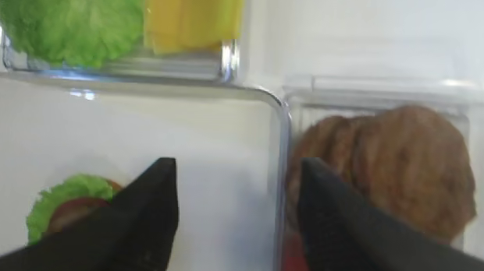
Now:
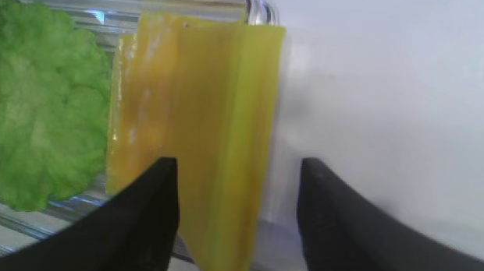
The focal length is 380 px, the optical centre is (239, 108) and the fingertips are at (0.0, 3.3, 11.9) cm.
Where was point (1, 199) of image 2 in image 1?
[69, 63]
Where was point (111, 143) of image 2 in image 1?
[146, 15]
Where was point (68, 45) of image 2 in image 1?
out of view
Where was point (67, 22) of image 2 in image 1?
out of view
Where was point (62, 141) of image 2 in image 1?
[111, 20]
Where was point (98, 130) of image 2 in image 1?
[135, 9]
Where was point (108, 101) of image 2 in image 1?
out of view
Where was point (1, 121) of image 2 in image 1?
[67, 11]
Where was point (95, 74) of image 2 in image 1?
out of view
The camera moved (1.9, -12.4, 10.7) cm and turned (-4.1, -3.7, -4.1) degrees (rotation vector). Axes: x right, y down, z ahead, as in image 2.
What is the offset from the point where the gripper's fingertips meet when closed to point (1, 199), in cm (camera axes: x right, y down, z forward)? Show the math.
Match in image 1: (69, 63)
Lens distortion: small
Without the rotation = (69, 63) rotated by (4.1, 3.7, 4.1) degrees = (100, 26)
Shift in y = 26 - 199 = -173 px
Pixels from centre = 26 - 108 = -82 px
Depth = (focal length * move down - pixels from centre * move ahead) / shift = (380 * (-12.4) - (-82) * 10.7) / (-173) = (-4712 - (-877.4)) / (-173) = -3834.6 / (-173) = 22.2 cm
Right of the camera = (x - centre x) * depth / focal length = (1 - 239) * 22.2 / 380 = -13.9 cm
Down from the camera = (y - centre y) * depth / focal length = (199 - 108) * 22.2 / 380 = 5.3 cm
From the fingertips = (right, down, depth) - fingertips = (-13.9, 5.3, 22.2) - (0.0, 3.3, 11.9) = (-13.9, 2.0, 10.3) cm
Would closing now pinch that exact spot? no
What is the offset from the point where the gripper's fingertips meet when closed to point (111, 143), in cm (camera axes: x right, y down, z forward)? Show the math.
Match in image 1: (146, 15)
Lens distortion: small
Without the rotation = (146, 15) rotated by (4.1, 3.7, 4.1) degrees = (178, -19)
Shift in y = -19 - 143 = -162 px
Pixels from centre = -19 - 108 = -127 px
Depth = (focal length * move down - pixels from centre * move ahead) / shift = (380 * (-12.4) - (-127) * 10.7) / (-162) = (-4712 - (-1358.9)) / (-162) = -3353.1 / (-162) = 20.7 cm
Right of the camera = (x - centre x) * depth / focal length = (111 - 239) * 20.7 / 380 = -7.0 cm
Down from the camera = (y - centre y) * depth / focal length = (143 - 108) * 20.7 / 380 = 1.9 cm
From the fingertips = (right, down, depth) - fingertips = (-7.0, 1.9, 20.7) - (0.0, 3.3, 11.9) = (-7.0, -1.4, 8.8) cm
Would closing now pinch that exact spot? no
